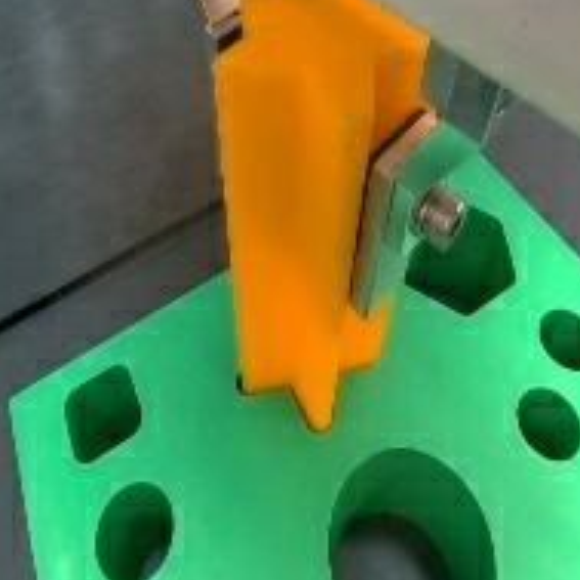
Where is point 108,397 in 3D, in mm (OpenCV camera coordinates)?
(-75, 33, 195)

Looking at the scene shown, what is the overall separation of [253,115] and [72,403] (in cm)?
12.0

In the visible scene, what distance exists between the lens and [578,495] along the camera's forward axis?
0.159 m

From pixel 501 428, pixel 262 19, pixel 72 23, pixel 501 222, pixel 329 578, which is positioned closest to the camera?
pixel 262 19

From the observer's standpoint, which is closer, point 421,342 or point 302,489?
point 302,489

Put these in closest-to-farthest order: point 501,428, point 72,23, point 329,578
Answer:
1. point 329,578
2. point 501,428
3. point 72,23

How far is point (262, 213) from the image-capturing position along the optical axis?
138mm

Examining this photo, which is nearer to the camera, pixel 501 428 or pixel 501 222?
pixel 501 428

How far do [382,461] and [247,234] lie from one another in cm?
8.0

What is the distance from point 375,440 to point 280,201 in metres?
0.076

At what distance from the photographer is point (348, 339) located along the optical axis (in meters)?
0.171

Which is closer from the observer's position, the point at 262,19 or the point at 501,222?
the point at 262,19

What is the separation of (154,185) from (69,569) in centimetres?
16.6

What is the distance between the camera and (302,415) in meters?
0.176

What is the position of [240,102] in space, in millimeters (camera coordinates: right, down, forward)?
(-12, -33, 116)

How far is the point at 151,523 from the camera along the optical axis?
0.185 meters

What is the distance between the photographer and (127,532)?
6.93 inches

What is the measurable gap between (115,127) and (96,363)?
0.383 feet

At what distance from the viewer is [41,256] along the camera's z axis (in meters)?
0.253

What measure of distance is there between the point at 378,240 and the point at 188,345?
9.4 centimetres

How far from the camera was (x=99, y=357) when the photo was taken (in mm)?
190

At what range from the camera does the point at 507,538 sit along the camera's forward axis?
153mm

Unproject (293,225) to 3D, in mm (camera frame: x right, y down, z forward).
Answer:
(1, -14, 141)
